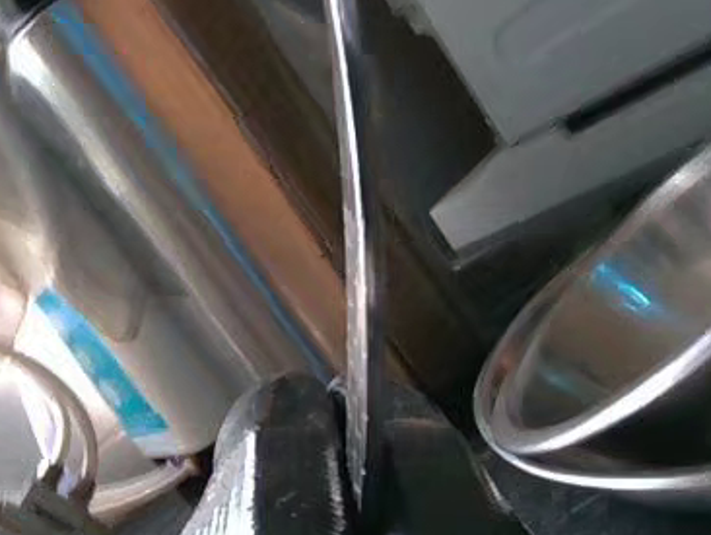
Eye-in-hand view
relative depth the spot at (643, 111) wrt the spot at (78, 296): 17.5 cm
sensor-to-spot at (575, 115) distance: 60.3 cm
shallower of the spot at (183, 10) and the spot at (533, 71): the spot at (183, 10)
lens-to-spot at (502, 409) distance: 23.7 cm
